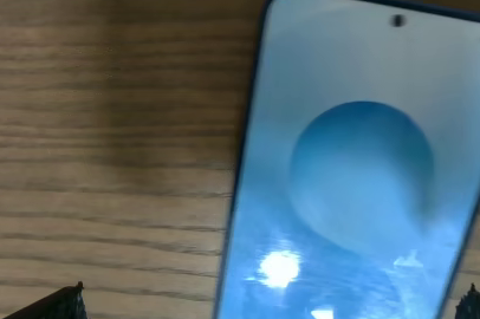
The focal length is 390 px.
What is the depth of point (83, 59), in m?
0.121
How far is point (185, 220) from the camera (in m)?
0.133
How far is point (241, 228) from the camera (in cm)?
12.4
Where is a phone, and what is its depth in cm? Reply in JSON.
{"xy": [388, 73], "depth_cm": 10.7}
